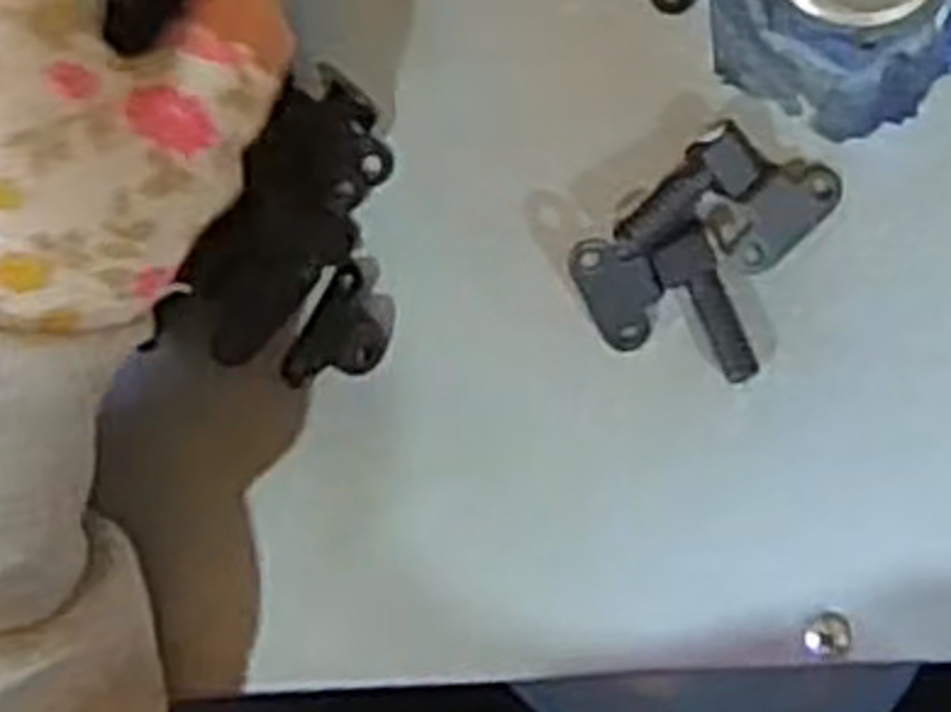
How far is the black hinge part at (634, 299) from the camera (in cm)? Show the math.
Opposite edges: (573, 248), (757, 372)
Real size ≈ 4.7 cm
Size in the image = √((757 - 573)² + (372 - 248)²) = 222 px
Focal length ≈ 1550 px
Distance = focal length · real size / size in the image = 1550 · 4.7 / 222 = 32.8 cm
